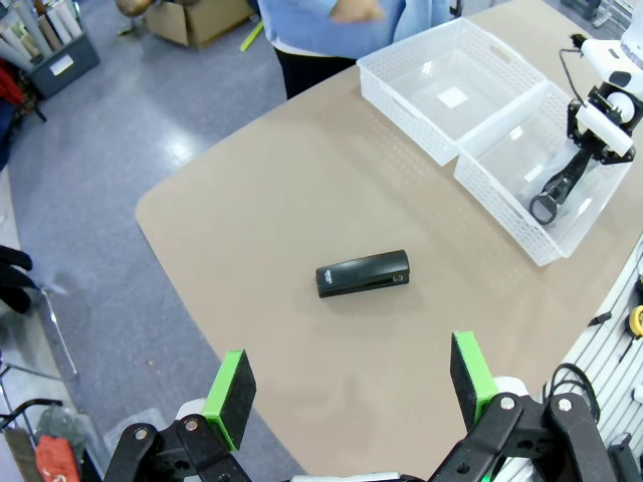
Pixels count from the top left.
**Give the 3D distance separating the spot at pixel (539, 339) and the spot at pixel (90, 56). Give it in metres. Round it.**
2.9 meters.

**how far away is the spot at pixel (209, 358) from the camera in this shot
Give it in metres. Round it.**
1.3 meters.

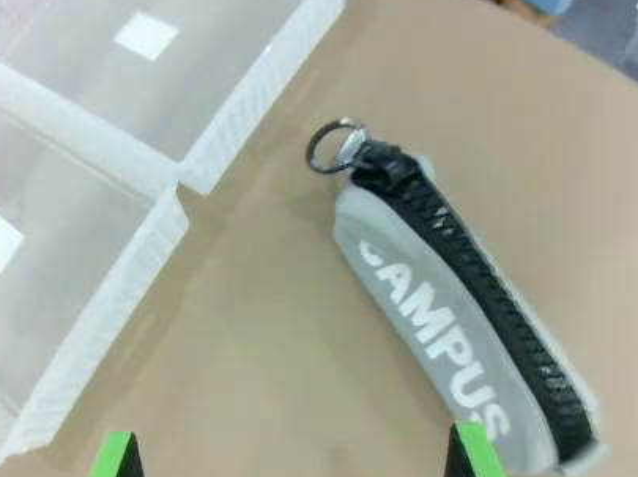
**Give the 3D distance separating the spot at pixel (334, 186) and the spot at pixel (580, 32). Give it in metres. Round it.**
1.5 meters.

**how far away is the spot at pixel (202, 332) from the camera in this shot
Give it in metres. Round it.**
0.4 meters.

